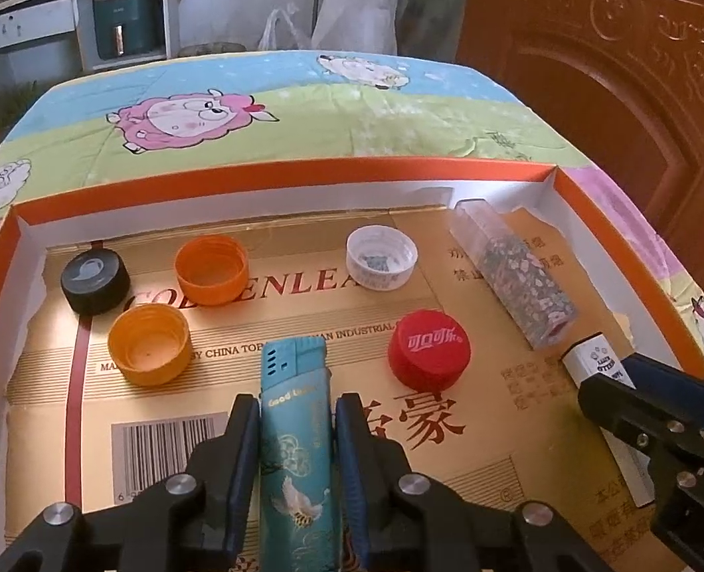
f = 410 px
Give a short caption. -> Gripper jaws around a teal lighter
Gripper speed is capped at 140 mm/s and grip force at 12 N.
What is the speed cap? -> The gripper speed is capped at 140 mm/s.
Between the cartoon sheep bedsheet at (239, 123) and the spot at (595, 361), which is nearer the lens? -> the spot at (595, 361)
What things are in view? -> In view are a lighter, several bottle caps, a clear container of small bits, a shallow box, a cartoon-print cloth and black gripper jaws.
Please tell me the depth of the surface at (16, 133) as seen from the camera. -> 9.9 inches
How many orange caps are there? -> There are two orange caps.
